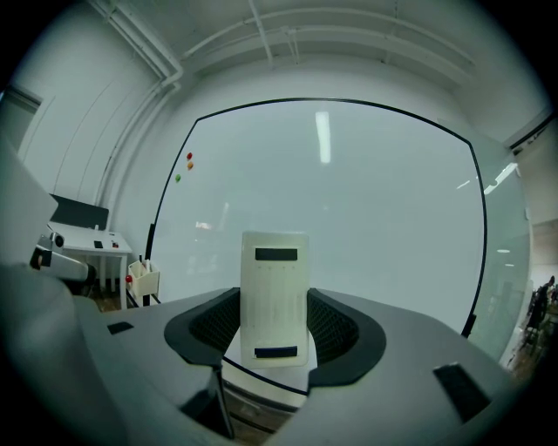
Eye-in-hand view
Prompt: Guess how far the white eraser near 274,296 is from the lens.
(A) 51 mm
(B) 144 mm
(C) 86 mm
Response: C

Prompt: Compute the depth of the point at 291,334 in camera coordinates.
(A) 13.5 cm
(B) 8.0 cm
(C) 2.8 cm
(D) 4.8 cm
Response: B

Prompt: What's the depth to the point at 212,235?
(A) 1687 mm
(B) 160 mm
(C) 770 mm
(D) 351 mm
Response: D

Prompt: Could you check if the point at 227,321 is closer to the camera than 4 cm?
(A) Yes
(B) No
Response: B

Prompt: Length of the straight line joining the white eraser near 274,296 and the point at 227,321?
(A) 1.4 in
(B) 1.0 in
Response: A

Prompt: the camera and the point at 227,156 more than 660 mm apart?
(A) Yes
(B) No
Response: B

